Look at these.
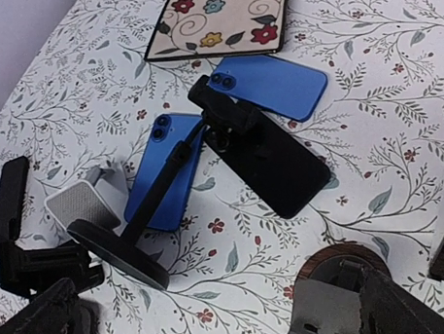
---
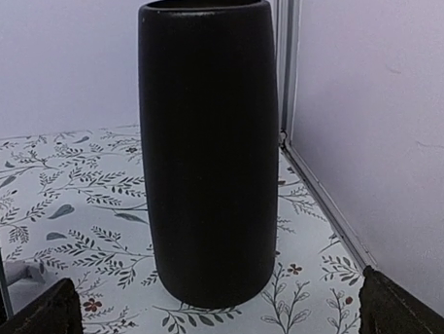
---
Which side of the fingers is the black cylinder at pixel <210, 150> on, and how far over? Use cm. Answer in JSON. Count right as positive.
{"right_cm": -0.4}
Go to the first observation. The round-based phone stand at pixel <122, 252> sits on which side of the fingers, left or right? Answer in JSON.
{"value": "left"}
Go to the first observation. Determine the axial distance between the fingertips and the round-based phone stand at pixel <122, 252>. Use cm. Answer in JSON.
{"value_cm": 12.3}
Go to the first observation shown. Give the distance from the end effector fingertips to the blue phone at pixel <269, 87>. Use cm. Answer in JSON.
{"value_cm": 32.5}
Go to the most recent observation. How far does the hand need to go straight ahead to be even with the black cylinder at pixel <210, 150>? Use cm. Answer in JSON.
{"value_cm": 8.8}
